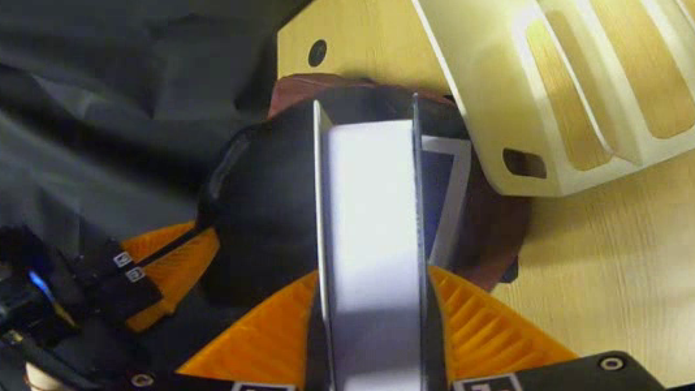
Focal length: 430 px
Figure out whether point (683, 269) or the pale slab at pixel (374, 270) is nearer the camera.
The nearer one is the pale slab at pixel (374, 270).

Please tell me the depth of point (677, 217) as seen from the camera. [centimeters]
Close to 28.4 centimeters.

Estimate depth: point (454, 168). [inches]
I'd estimate 15.4 inches.

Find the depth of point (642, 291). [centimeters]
Maybe 30.6 centimeters.

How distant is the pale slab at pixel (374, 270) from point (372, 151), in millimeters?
Close to 44 millimeters.

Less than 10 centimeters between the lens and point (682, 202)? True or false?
False.

